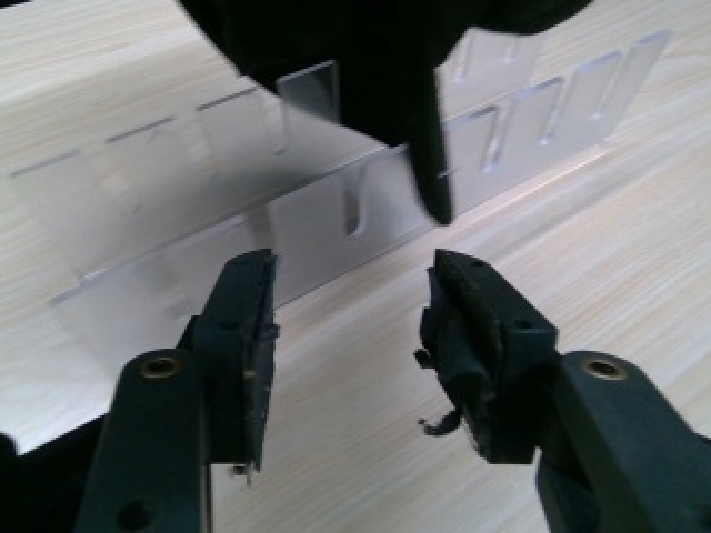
From the viewpoint of this photo, the point at column 76, row 76 is 32.1 centimeters away.
The point at column 5, row 147 sits 27.4 centimeters from the camera.
Seen from the camera, the point at column 401, row 400 lies at a depth of 20.0 centimeters.
The point at column 372, row 316 and the point at column 241, row 81 differ in depth, and the closer of them is the point at column 372, row 316.
The distance between the lens and the point at column 567, row 183 is 27.8 centimeters.
Relative to the camera, the point at column 154, row 169 sits at a depth of 19.8 centimeters.
The distance of the point at column 5, row 147 from the point at column 154, row 169 is about 15.2 centimeters.
